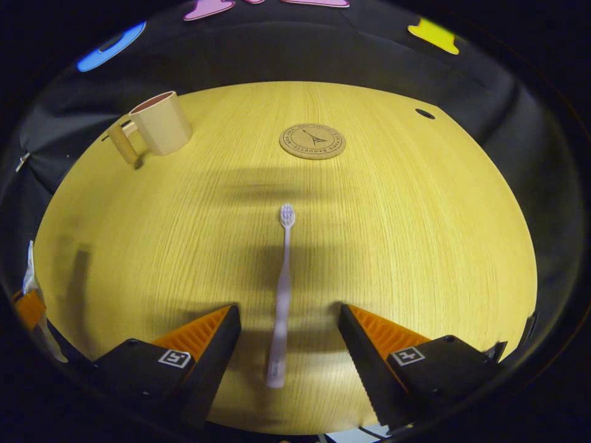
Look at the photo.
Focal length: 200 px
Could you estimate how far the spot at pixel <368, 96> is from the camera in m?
Approx. 0.37 meters.

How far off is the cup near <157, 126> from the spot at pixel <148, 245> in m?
Approx. 0.19 meters.

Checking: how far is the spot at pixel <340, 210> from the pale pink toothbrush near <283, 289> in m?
Approx. 0.10 meters.

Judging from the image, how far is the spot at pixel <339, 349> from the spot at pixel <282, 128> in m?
Approx. 0.32 meters.

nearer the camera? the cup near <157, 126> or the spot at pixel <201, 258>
The spot at pixel <201, 258>.

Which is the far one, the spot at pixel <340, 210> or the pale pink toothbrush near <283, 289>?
The spot at pixel <340, 210>.

